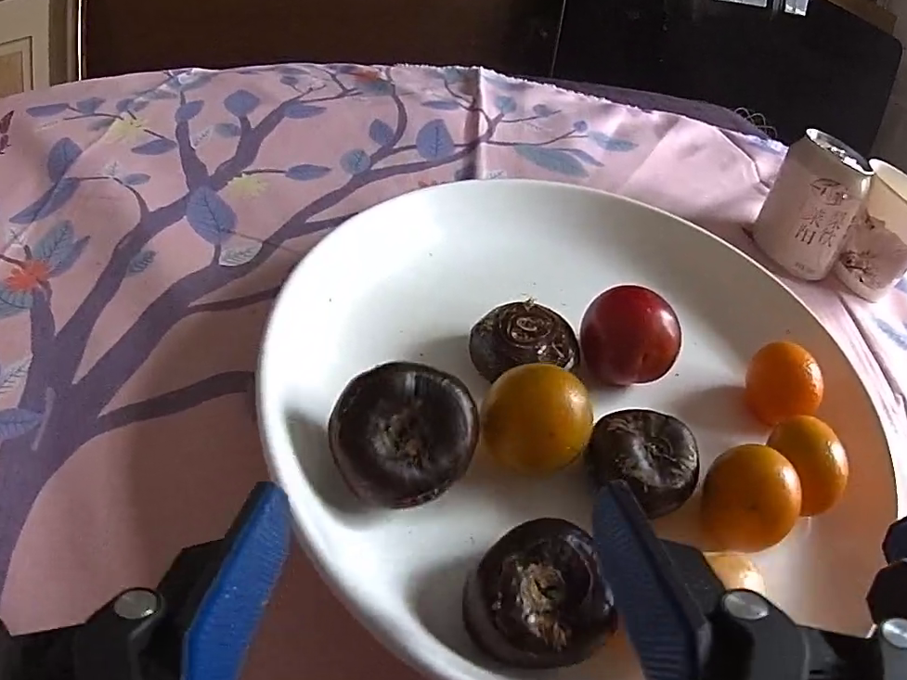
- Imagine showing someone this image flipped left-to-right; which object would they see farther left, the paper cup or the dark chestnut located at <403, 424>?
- The paper cup.
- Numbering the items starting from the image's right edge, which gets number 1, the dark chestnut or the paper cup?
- The paper cup.
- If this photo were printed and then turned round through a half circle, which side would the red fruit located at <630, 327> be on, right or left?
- Left.
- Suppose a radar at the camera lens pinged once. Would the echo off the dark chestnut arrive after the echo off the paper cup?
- No.
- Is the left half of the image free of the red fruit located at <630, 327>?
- Yes.
